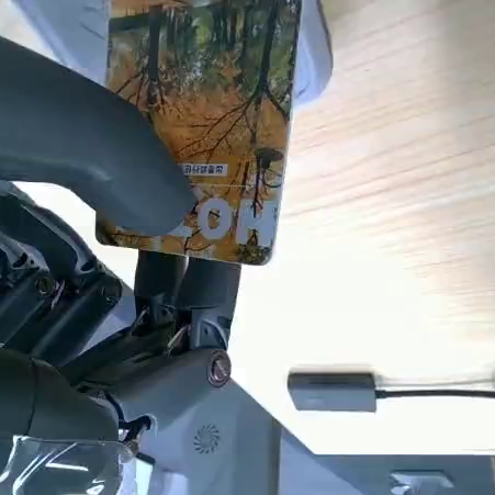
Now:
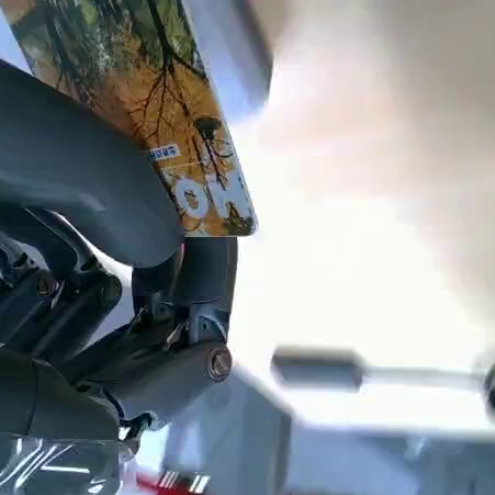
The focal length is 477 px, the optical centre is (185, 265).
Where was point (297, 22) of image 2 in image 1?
[357, 16]
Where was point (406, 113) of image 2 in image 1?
[452, 109]
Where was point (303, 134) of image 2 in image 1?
[348, 133]
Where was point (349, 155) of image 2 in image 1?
[391, 154]
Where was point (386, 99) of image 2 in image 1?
[434, 94]
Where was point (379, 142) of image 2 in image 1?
[422, 139]
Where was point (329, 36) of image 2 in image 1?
[387, 30]
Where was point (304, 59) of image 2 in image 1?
[359, 54]
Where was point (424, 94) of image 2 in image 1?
[471, 89]
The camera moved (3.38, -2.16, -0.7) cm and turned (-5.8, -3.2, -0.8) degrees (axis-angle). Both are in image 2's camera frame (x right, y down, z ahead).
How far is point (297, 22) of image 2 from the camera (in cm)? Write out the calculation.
In image 1: (357, 16)
Lens distortion: small
With the camera's turn undone = (357, 16) rotated by (5.8, 3.2, 0.8) degrees = (404, -53)
Disparity in x = 404 − 297 = 107 px
Pixels from centre = 404 − 185 = 219 px
Depth = (focal length × move right − pixels from centre × move ahead) ÷ disparity = (477 × 3.38 − 219 × (-0.7)) ÷ 107 = (1612.26 − (-153.3)) ÷ 107 = 1765.56 ÷ 107 = 16.5 cm
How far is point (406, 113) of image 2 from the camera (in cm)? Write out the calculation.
In image 1: (452, 109)
Lens distortion: small
With the camera's turn undone = (452, 109) rotated by (5.8, 3.2, 0.8) degrees = (503, 51)
Disparity in x = 503 − 406 = 97 px
Pixels from centre = 503 − 185 = 318 px
Depth = (focal length × move right − pixels from centre × move ahead) ÷ disparity = (477 × 3.38 − 318 × (-0.7)) ÷ 97 = (1612.26 − (-222.6)) ÷ 97 = 1834.86 ÷ 97 = 18.9 cm
